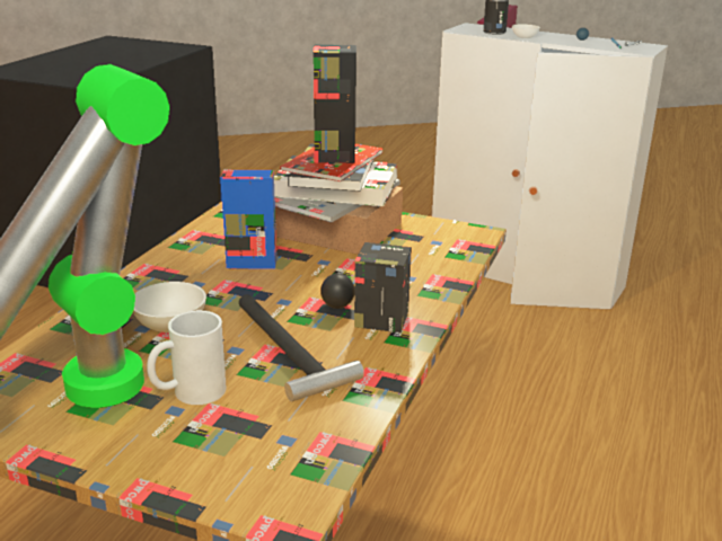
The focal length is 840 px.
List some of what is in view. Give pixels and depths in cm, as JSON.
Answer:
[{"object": "mug", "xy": [193, 357], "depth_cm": 108.2}, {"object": "hammer", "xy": [300, 356], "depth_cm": 118.2}, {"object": "book", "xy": [331, 169], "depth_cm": 151.8}, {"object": "ball", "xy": [337, 291], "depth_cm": 132.3}]

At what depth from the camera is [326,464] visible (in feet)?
3.309

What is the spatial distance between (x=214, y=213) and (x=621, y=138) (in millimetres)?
1384

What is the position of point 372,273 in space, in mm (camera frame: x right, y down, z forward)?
(18, 4, 1254)

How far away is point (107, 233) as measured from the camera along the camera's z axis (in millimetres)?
1035

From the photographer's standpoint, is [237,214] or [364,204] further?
[364,204]

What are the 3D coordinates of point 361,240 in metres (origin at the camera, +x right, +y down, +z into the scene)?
(0.001, -0.055, 1.525)

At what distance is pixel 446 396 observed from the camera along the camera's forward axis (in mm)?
2321

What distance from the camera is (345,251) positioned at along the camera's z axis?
1.551m

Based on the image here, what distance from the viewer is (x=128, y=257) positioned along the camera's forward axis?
2774 mm

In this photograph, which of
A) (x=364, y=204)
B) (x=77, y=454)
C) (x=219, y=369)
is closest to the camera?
(x=77, y=454)

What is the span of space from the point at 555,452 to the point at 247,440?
49.52 inches

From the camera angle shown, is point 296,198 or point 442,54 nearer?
point 296,198

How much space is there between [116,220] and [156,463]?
302 mm

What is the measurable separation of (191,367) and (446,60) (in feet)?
6.243

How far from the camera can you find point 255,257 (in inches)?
57.94

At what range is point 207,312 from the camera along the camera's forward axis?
112.5 cm

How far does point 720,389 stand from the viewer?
237.1 cm
